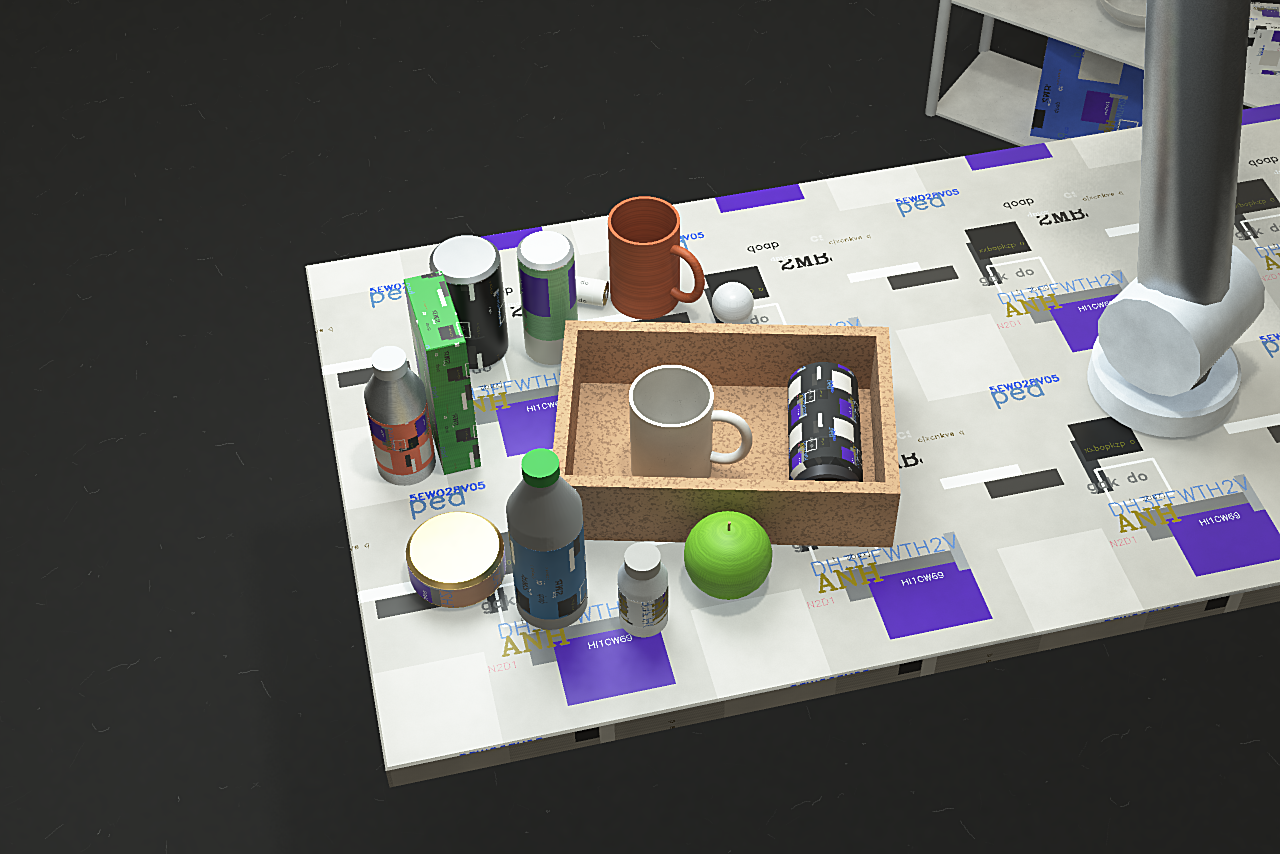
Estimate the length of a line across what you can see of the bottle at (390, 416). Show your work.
Physical size ≈ 5.3 cm
Edges: (368, 420), (427, 410)
Apparent size = √((427 - 368)² + (420 - 410)²) = 60 px
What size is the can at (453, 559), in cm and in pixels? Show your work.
Physical size ≈ 8.3 cm
Edges: (407, 565), (504, 554)
Apparent size = √((504 - 407)² + (565 - 554)²) = 98 px
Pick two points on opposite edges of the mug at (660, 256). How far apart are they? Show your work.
Physical size ≈ 8.3 cm
Edges: (609, 259), (693, 255)
Apparent size = √((693 - 609)² + (259 - 255)²) = 84 px
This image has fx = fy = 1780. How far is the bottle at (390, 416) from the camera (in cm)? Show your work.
Distance = focal length × physical size / apparent size = 1780 × 5.3 / 60 = 157.2 cm
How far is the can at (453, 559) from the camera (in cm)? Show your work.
Distance = focal length × physical size / apparent size = 1780 × 8.3 / 98 = 150.8 cm
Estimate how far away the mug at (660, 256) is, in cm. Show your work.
Distance = focal length × physical size / apparent size = 1780 × 8.3 / 84 = 175.9 cm
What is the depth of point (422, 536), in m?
1.55
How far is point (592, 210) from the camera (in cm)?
280.5
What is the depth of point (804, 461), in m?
1.56
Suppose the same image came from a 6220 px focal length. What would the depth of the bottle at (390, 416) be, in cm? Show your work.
Distance = focal length × physical size / apparent size = 6220 × 5.3 / 60 = 549.4 cm
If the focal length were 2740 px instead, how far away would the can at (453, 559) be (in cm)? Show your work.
Distance = focal length × physical size / apparent size = 2740 × 8.3 / 98 = 232.1 cm
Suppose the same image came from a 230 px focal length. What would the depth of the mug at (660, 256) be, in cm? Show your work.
Distance = focal length × physical size / apparent size = 230 × 8.3 / 84 = 22.7 cm
